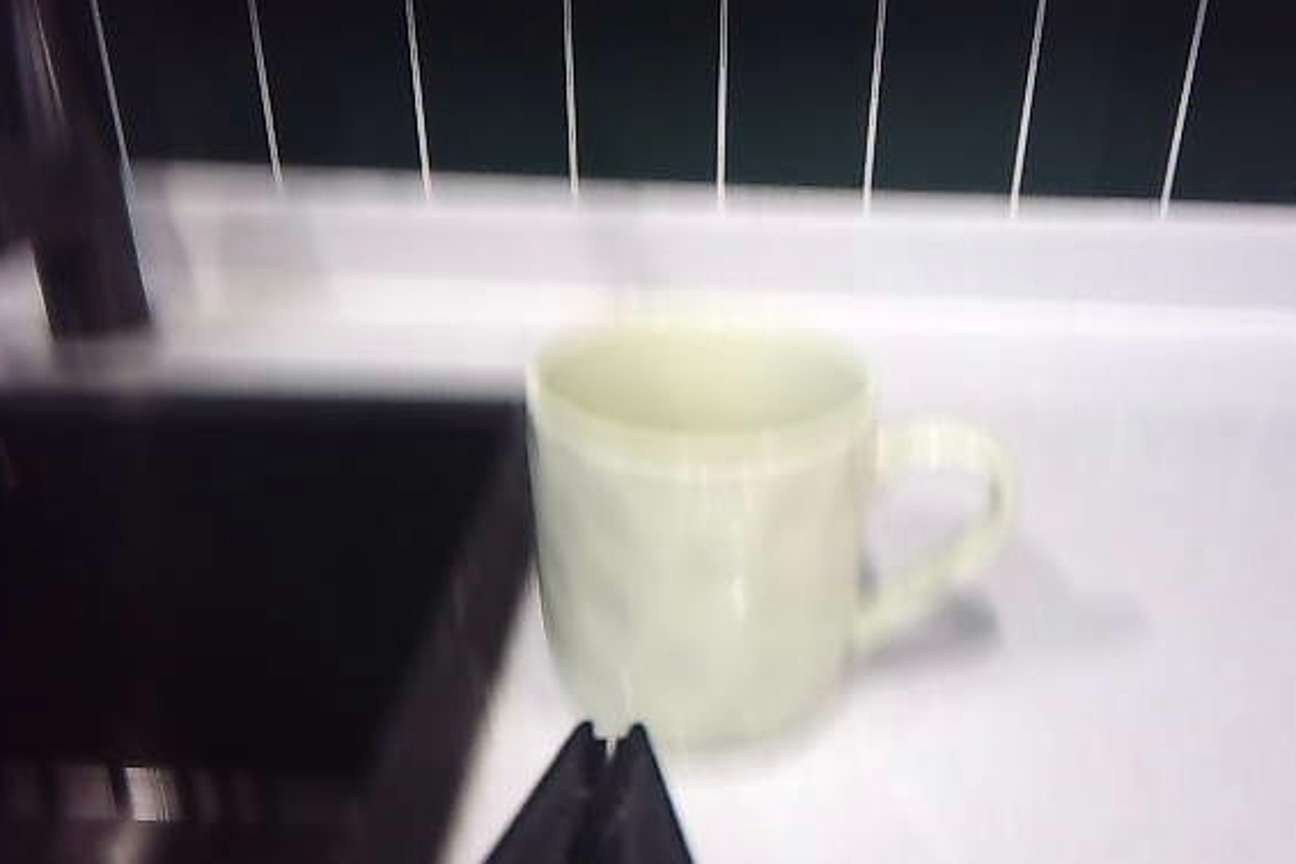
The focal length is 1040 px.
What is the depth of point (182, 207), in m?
0.547
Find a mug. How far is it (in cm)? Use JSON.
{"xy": [709, 457], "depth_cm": 23.6}
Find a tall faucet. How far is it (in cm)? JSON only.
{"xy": [51, 193], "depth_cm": 45.1}
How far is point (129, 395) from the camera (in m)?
0.433
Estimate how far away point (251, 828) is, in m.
0.248
